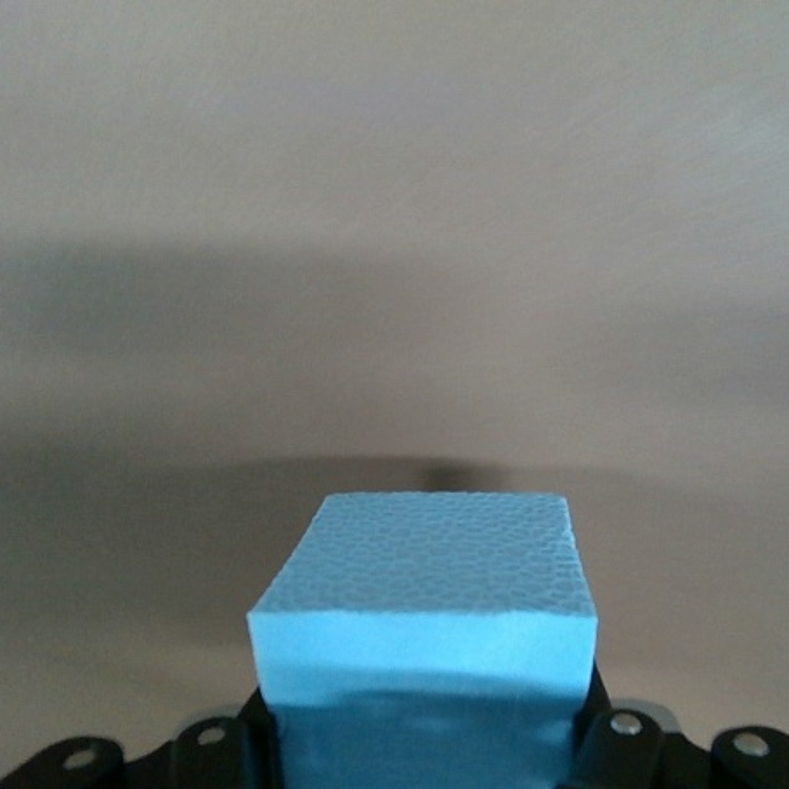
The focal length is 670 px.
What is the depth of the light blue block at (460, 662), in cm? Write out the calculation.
Actual span ≈ 5.8 cm
Opposite edges: (255, 662), (592, 662)
Span in pixels = 592 - 255 = 337 px
Depth = focal length * actual span / span in pixels = 670 * 5.8 / 337 = 11.5 cm
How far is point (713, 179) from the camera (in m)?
0.182
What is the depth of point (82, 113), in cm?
17.9
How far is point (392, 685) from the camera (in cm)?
11.8
